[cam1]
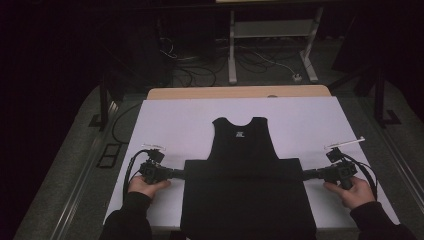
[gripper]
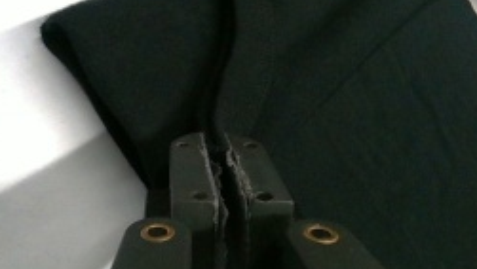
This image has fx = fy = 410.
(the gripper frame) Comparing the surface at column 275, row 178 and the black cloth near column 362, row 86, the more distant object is the black cloth near column 362, row 86.
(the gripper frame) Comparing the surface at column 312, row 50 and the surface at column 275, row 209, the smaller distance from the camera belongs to the surface at column 275, row 209.
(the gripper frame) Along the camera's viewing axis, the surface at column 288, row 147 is 0.167 m out.
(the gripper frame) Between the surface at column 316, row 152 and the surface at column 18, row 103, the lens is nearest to the surface at column 18, row 103.
